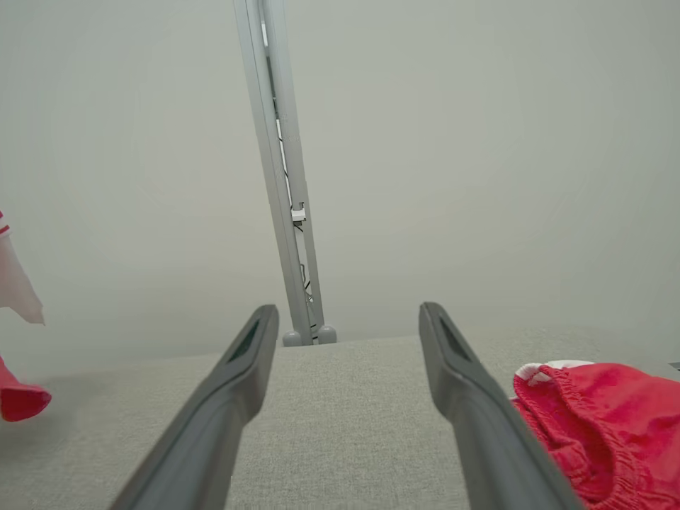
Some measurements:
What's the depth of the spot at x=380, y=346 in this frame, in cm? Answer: It's 42.3 cm away.
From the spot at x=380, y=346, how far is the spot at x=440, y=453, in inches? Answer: roughly 7.2 in
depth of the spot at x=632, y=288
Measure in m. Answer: Somewhere near 0.697 m.
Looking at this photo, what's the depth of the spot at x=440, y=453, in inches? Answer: About 9.6 in.
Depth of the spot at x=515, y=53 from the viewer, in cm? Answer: 58.6 cm from the camera.
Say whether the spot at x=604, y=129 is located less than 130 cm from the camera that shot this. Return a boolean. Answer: true
